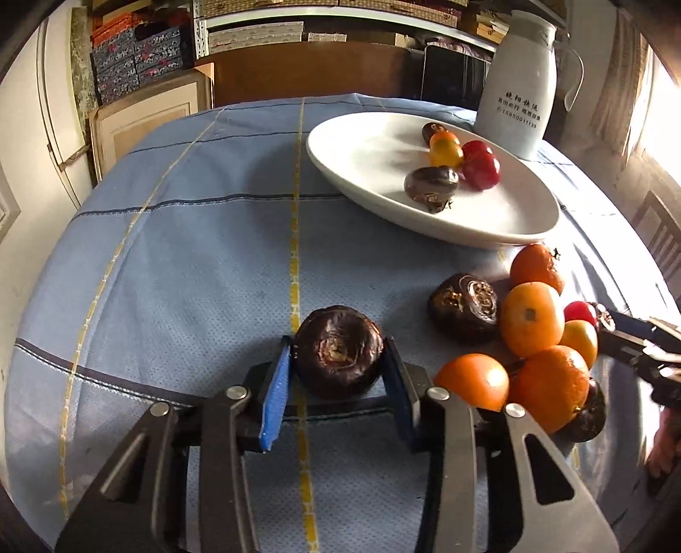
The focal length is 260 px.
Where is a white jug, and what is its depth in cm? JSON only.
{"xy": [519, 92], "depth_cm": 26.8}
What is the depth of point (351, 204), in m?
0.205
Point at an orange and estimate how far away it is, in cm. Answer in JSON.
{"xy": [476, 377], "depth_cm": 9.0}
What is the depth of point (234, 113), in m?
0.382
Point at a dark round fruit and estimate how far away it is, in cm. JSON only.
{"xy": [336, 344], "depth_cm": 11.0}
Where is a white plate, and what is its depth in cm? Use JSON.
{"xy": [367, 152], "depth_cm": 25.6}
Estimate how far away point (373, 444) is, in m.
0.099
